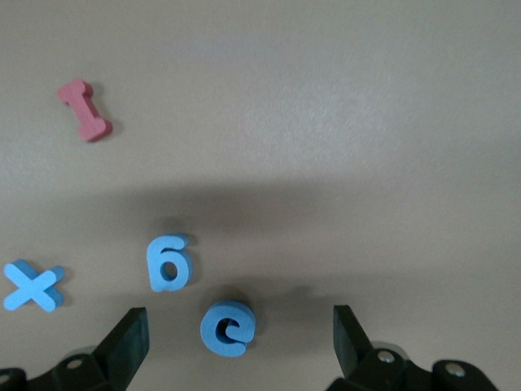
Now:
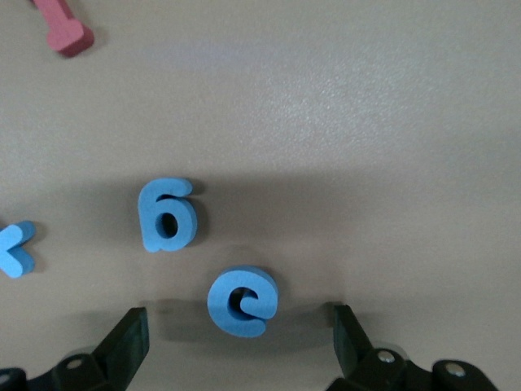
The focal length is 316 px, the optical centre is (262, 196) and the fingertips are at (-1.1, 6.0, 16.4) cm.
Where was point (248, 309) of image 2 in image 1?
[231, 335]
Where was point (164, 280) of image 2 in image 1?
[167, 312]
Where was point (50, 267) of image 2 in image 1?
[75, 302]
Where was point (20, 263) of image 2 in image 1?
[53, 300]
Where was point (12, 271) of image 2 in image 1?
[47, 306]
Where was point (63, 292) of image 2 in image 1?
[85, 322]
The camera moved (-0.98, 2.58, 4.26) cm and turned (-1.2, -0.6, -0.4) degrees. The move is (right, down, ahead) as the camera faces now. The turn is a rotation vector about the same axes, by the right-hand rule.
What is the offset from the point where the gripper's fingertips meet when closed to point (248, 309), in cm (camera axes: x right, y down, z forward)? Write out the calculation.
In image 1: (231, 335)
Lens distortion: small
With the camera's turn undone = (231, 335) rotated by (1.2, 0.6, 0.4) degrees = (234, 327)
Parallax in y = 327 - 309 = 18 px
Pixels from centre = 327 - 196 = 131 px
Depth = (focal length * move down - pixels from centre * move ahead) / parallax = (316 * 2.58 - 131 * 4.26) / 18 = (815.28 - 558.06) / 18 = 257.22 / 18 = 14.3 cm
Right of the camera = (x - centre x) * depth / focal length = (248 - 262) * 14.3 / 316 = -0.6 cm
Down from the camera = (y - centre y) * depth / focal length = (309 - 196) * 14.3 / 316 = 5.1 cm
From the fingertips = (right, down, depth) - fingertips = (-0.6, 5.1, 14.3) - (-1.1, 6.0, 16.4) = (0.5, -0.9, -2.1) cm
Between the fingers? maybe
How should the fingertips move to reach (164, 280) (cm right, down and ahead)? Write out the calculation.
In image 1: (167, 312)
Lens distortion: small
With the camera's turn undone = (167, 312) rotated by (1.2, 0.6, 0.4) degrees = (171, 304)
Parallax in y = 304 - 280 = 24 px
Pixels from centre = 304 - 196 = 108 px
Depth = (focal length * move down - pixels from centre * move ahead) / parallax = (316 * 2.58 - 108 * 4.26) / 24 = (815.28 - 460.08) / 24 = 355.2 / 24 = 14.8 cm
Right of the camera = (x - centre x) * depth / focal length = (164 - 262) * 14.8 / 316 = -4.6 cm
Down from the camera = (y - centre y) * depth / focal length = (280 - 196) * 14.8 / 316 = 3.9 cm
From the fingertips = (right, down, depth) - fingertips = (-4.6, 3.9, 14.8) - (-1.1, 6.0, 16.4) = (-3.5, -2.1, -1.6) cm
Between the fingers? no
